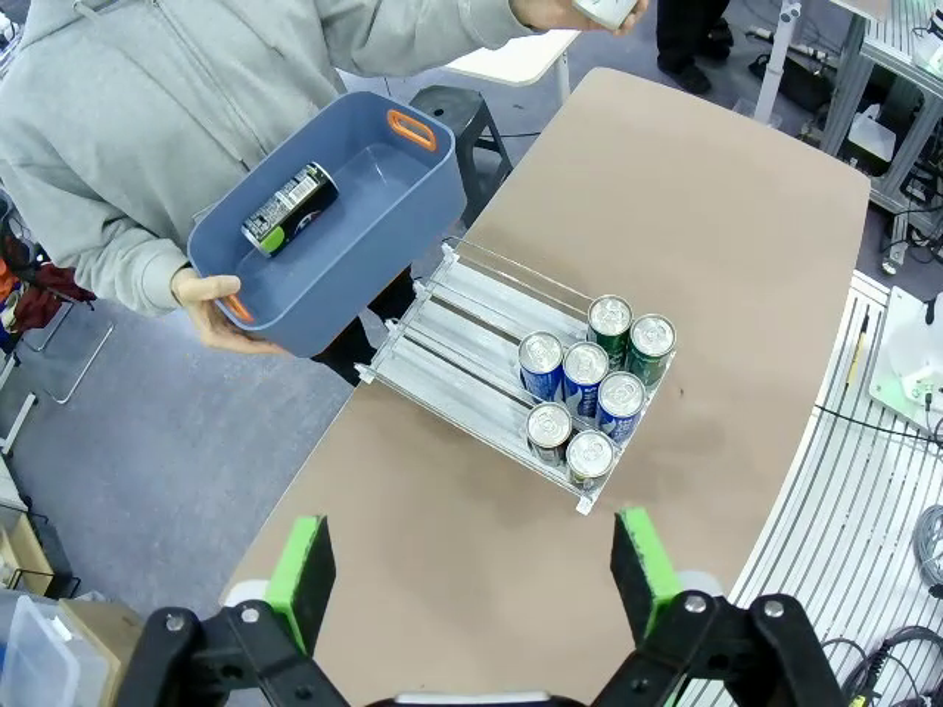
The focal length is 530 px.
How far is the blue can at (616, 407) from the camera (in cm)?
57.9
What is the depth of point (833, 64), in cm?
189.5
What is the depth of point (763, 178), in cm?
78.4
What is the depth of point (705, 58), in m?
2.094
